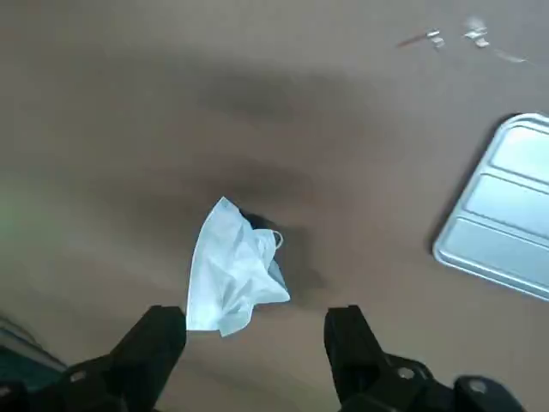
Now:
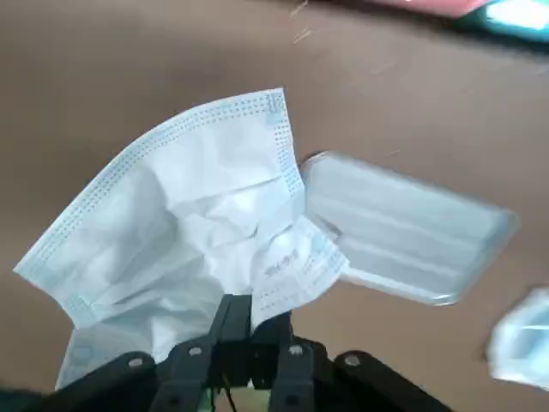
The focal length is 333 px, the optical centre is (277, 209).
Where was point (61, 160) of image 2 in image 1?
[161, 139]
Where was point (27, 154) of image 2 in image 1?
[127, 133]
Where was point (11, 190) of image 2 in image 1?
[106, 173]
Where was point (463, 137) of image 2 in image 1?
out of view
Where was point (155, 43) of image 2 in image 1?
out of view
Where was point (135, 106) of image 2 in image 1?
[253, 71]
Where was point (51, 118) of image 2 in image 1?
[156, 91]
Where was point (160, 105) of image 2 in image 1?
[284, 69]
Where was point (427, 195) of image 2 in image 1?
out of view
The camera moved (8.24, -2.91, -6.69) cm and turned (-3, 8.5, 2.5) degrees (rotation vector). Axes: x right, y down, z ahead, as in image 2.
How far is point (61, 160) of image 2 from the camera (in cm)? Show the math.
Match in image 1: (161, 139)
Lens distortion: small
With the camera's turn undone = (161, 139) rotated by (3, -8.5, -2.5) degrees = (97, 122)
Disparity in y = 122 - 160 = -38 px
Pixels from centre = 122 - 209 = -87 px
Depth = (focal length * move down - pixels from centre * move ahead) / disparity = (333 * (-2.91) - (-87) * (-6.69)) / (-38) = (-969.03 - 582.03) / (-38) = -1551.06 / (-38) = 40.8 cm
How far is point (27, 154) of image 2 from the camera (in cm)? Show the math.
Match in image 1: (127, 133)
Lens distortion: small
With the camera's turn undone = (127, 133) rotated by (3, -8.5, -2.5) degrees = (56, 115)
Disparity in y = 115 - 154 = -39 px
Pixels from centre = 115 - 209 = -94 px
Depth = (focal length * move down - pixels from centre * move ahead) / disparity = (333 * (-2.91) - (-94) * (-6.69)) / (-39) = (-969.03 - 628.86) / (-39) = -1597.89 / (-39) = 41.0 cm
